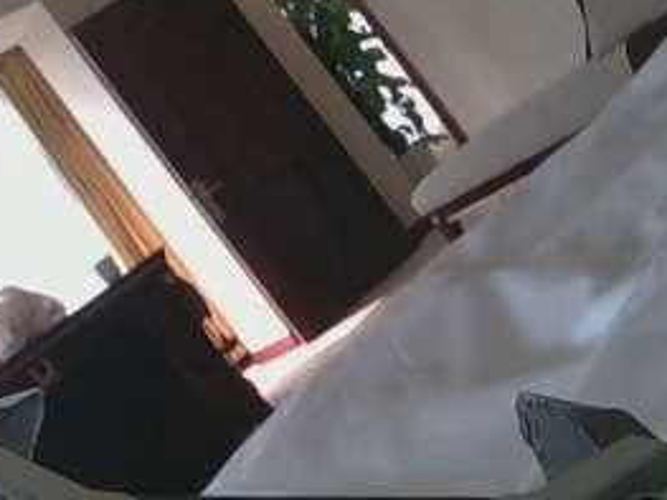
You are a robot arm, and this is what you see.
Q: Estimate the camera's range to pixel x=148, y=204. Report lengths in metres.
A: about 5.20 m
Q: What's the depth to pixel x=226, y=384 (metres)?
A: about 3.40 m
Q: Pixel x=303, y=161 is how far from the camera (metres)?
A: about 5.22 m
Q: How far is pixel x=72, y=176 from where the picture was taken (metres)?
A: about 5.45 m
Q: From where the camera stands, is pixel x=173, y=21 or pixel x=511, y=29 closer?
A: pixel x=511, y=29
